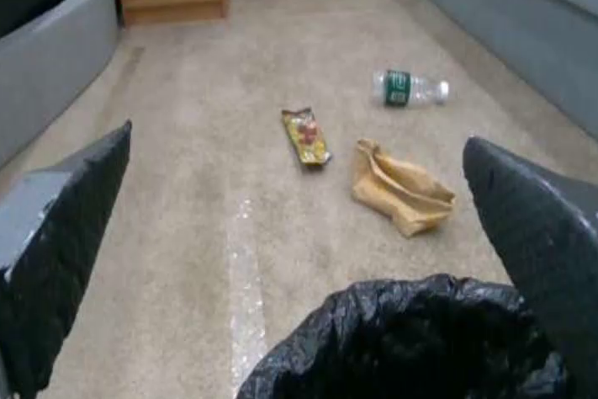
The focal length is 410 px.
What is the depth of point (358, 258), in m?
0.643
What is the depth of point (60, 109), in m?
1.035
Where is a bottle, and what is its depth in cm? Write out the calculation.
Pixel: (400, 89)
Edges: (373, 88), (448, 88)
Span in pixels = 448 - 373 = 75 px
True span ≈ 17.5 cm
Depth = focal length · true span / span in pixels = 410 · 17.5 / 75 = 95.7 cm
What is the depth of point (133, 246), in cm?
68.5
